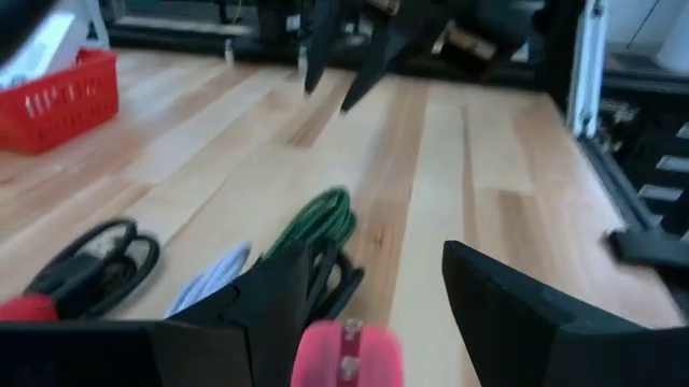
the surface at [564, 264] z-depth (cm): 19.8
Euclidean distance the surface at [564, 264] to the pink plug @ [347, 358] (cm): 15.4
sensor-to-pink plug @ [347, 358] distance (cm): 10.8
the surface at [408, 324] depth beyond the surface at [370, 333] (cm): 4.9
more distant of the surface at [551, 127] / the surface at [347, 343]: surface at [551, 127]
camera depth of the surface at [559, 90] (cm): 41.5
